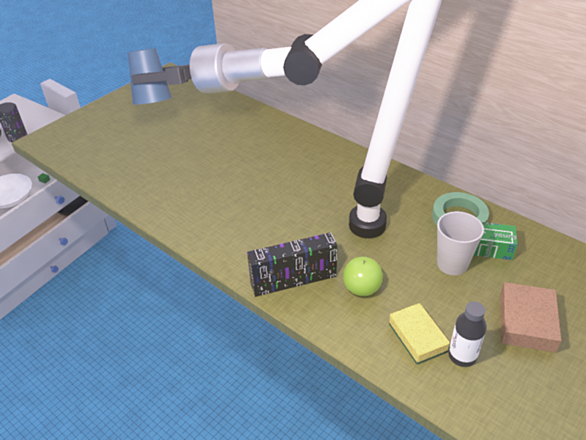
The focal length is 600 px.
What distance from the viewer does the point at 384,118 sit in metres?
1.071

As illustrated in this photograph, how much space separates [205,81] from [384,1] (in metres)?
0.335

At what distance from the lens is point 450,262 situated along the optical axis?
1145mm

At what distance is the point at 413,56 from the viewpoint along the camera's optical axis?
978 mm

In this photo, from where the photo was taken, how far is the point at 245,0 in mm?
1795

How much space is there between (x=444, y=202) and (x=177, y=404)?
112.1 centimetres

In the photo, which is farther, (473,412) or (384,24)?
(384,24)

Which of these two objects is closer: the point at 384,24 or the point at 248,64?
the point at 248,64

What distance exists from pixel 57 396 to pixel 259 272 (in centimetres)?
119.5

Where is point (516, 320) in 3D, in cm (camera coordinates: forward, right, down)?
(104.4, 38.9, 17.6)

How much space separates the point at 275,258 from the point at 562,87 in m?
0.746

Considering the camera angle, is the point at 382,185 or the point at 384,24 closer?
the point at 382,185

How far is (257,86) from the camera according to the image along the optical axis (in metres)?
1.974

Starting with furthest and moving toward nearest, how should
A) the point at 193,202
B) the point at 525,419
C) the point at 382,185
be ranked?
the point at 193,202 → the point at 382,185 → the point at 525,419

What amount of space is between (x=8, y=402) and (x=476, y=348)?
5.214 ft

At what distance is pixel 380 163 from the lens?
3.726ft

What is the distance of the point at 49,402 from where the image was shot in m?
1.928

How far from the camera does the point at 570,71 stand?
1273mm

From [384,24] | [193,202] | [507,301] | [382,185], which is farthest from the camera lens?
[384,24]

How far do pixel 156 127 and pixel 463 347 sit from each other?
98.7cm

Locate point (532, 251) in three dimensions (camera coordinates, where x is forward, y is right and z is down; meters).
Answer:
(1.213, 0.486, 0.065)

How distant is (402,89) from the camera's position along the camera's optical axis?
1.022m

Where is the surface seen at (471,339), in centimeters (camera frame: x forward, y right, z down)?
(96.7, 28.8, 19.3)
